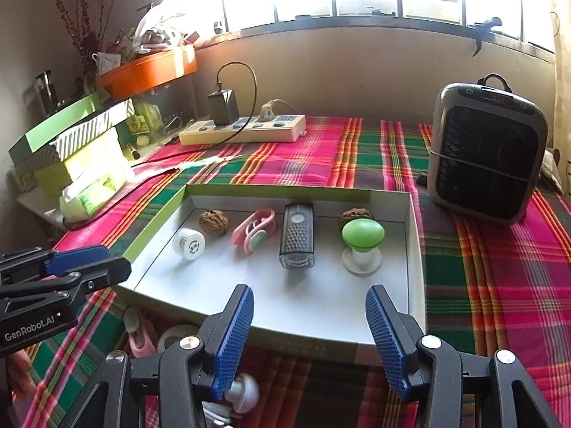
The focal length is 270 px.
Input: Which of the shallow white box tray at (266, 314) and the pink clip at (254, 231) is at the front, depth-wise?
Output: the shallow white box tray
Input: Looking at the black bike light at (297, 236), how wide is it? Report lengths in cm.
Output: 2.7 centimeters
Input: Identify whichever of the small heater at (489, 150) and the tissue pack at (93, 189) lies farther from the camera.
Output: the tissue pack
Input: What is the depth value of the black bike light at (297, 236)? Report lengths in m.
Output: 0.214 meters
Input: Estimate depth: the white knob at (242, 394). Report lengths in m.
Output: 0.123 meters
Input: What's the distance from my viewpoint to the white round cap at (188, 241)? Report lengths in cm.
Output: 22.0 centimeters
